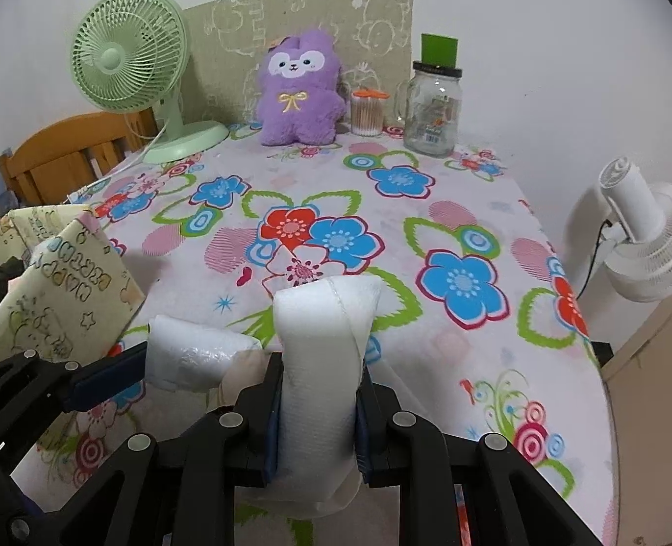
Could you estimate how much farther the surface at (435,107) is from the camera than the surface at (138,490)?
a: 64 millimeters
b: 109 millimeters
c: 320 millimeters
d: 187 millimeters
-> c
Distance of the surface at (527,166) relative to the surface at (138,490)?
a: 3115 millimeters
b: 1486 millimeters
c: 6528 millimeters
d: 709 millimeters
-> d
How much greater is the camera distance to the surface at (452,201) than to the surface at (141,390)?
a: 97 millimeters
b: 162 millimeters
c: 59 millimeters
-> b
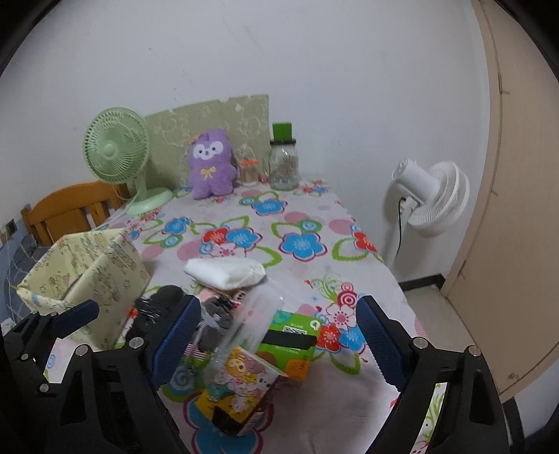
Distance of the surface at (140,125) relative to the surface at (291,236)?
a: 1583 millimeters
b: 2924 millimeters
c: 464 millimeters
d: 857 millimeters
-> c
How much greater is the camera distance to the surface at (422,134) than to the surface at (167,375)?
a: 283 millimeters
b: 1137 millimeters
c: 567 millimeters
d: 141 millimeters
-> c
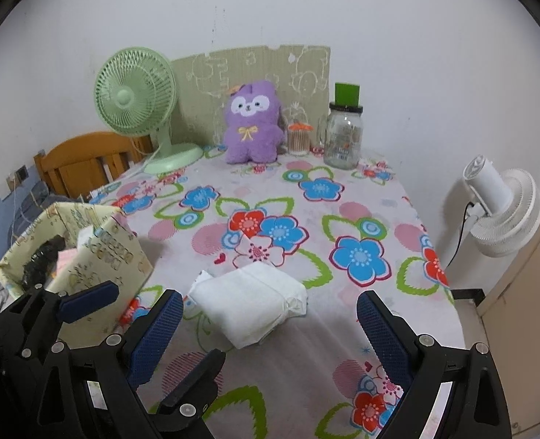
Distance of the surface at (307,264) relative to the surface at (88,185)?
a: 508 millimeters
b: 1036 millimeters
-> b
